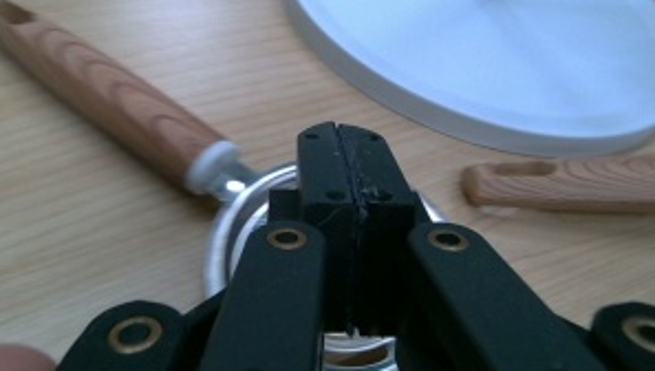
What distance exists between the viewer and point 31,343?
4.61 inches

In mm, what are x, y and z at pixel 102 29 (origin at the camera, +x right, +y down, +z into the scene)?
(-94, -65, 188)

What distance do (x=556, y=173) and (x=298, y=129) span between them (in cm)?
9.0

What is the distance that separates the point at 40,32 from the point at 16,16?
0.052 feet

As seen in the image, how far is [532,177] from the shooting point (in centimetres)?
16.6

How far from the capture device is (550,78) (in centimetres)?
21.4

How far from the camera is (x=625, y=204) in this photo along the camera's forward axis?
17.1 cm

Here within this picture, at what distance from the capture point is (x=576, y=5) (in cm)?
25.8

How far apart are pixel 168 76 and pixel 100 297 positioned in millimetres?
90

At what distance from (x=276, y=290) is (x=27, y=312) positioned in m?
0.095

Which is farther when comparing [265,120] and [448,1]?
[448,1]

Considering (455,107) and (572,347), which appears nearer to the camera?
(572,347)

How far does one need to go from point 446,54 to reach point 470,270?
0.521ft

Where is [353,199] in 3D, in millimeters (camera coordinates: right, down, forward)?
(4, 2, 82)

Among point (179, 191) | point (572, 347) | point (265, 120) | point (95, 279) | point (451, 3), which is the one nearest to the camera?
point (572, 347)

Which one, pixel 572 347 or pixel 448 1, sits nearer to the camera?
pixel 572 347

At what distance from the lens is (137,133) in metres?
0.144

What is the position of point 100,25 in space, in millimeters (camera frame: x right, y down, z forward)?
(-95, -67, 189)

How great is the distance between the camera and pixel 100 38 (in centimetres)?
18.5

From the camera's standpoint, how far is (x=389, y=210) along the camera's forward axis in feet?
0.265

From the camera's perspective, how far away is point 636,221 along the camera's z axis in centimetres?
18.6

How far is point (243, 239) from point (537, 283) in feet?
0.316

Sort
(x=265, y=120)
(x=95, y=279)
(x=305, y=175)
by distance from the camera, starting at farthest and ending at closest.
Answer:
(x=265, y=120) → (x=95, y=279) → (x=305, y=175)
